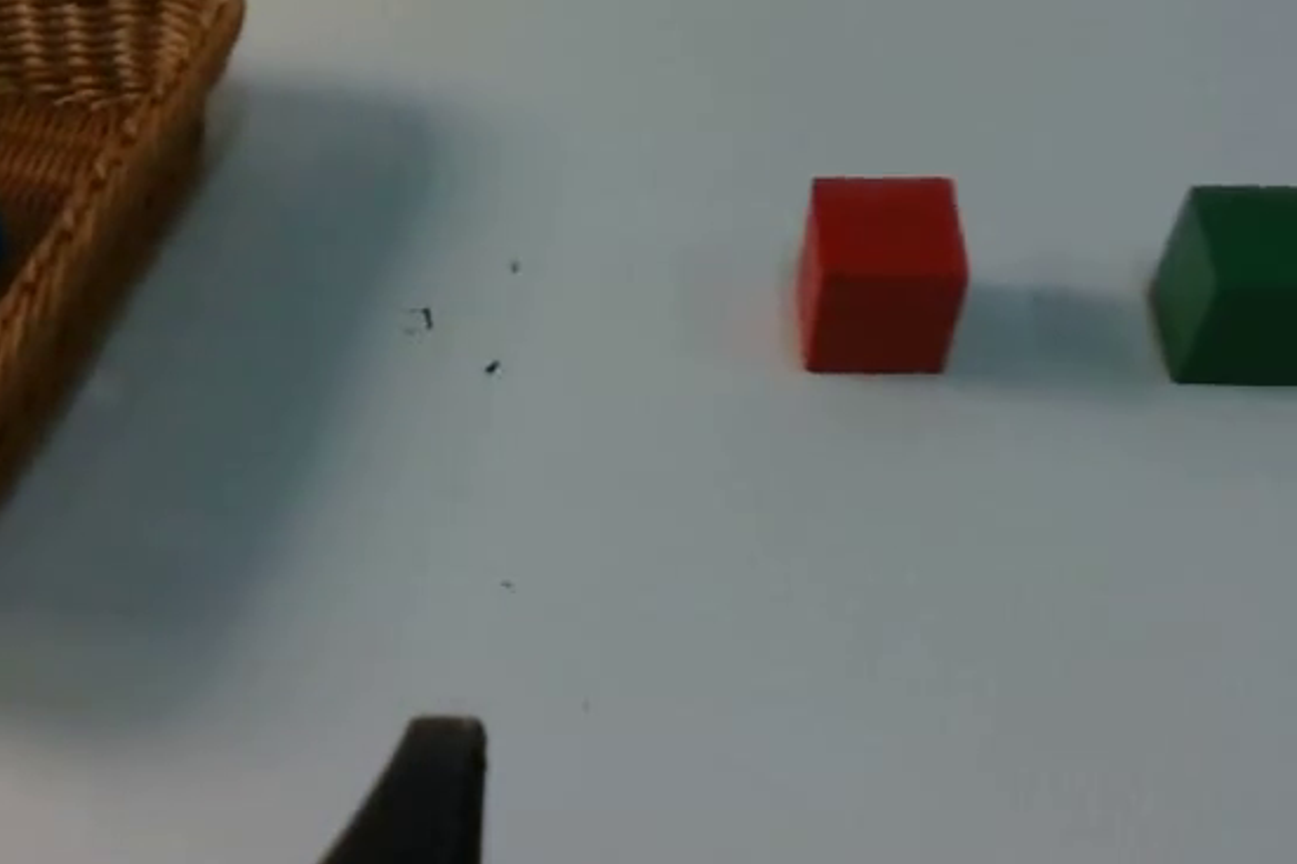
Prompt: Asked which side of the red cube at (x=881, y=283) the green cube at (x=1227, y=276) is on, which answer would be a lie, right or left?
Response: left

Prompt: Suppose the robot spins its wrist half a turn around the camera's viewing axis. Would the green cube at (x=1227, y=276) then appear left or right of the red cube at (x=881, y=283)?
Response: left

Prompt: Gust hitting the basket at (x=69, y=60) on its outward-facing side: would it move right or left in the photo?
Response: right

